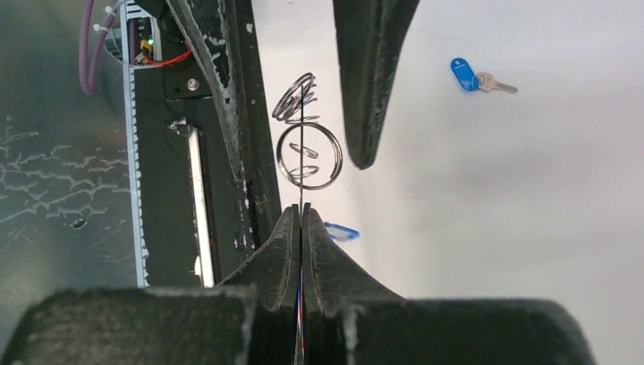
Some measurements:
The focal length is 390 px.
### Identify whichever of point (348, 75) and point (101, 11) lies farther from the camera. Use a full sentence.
Between point (348, 75) and point (101, 11), the greater distance from the camera belongs to point (101, 11).

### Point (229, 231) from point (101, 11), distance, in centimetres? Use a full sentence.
The vector from point (229, 231) to point (101, 11) has a length of 32.3 cm.

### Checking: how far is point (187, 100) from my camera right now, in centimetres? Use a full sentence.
Point (187, 100) is at a depth of 44.7 cm.

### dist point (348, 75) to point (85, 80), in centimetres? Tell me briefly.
Straight-line distance, point (348, 75) to point (85, 80): 43.9 cm.

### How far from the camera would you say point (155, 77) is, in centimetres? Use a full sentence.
Relative to the camera, point (155, 77) sits at a depth of 44.8 cm.

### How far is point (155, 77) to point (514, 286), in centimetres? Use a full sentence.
Point (514, 286) lies at a distance from point (155, 77) of about 48.2 cm.

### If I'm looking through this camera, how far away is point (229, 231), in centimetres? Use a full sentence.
From the viewpoint of this photo, point (229, 231) is 42.5 cm away.

